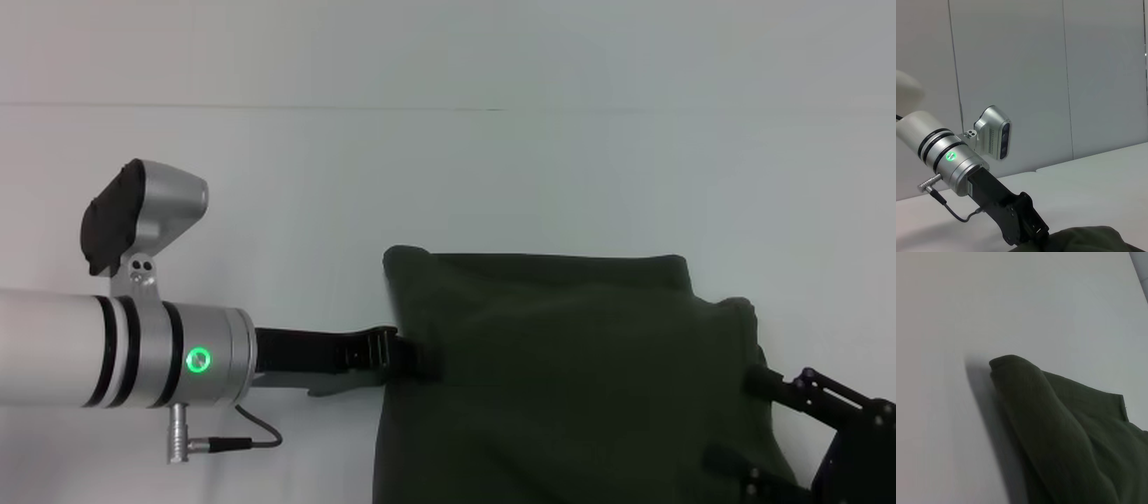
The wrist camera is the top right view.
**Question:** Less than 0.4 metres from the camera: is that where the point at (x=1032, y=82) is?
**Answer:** No.

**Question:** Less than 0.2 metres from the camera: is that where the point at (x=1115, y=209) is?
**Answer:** No.

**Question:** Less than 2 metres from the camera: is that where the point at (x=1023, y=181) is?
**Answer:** Yes.

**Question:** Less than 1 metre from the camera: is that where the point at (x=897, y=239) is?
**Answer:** Yes.

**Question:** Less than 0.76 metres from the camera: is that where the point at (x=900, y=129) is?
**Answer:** Yes.

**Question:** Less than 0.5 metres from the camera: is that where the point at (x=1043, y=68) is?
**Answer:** No.

